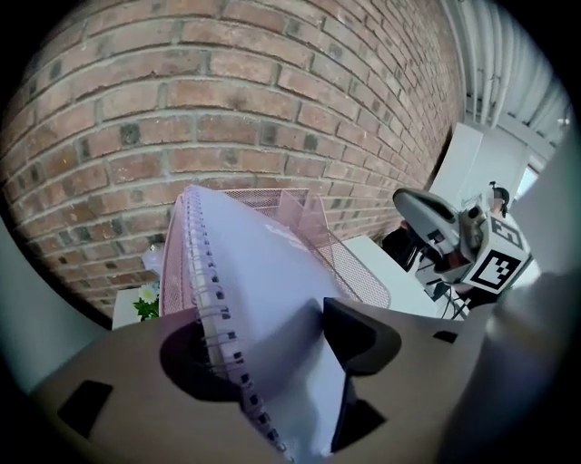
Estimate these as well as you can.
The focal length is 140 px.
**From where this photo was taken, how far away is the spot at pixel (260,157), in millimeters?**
264 millimeters

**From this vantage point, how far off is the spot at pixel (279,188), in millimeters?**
326 millimeters

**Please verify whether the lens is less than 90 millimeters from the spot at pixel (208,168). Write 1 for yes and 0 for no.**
0

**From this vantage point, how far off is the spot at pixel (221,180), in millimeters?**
256 millimeters

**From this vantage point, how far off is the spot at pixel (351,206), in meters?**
0.54 meters

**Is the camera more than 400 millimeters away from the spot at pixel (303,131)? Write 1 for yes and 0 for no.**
0

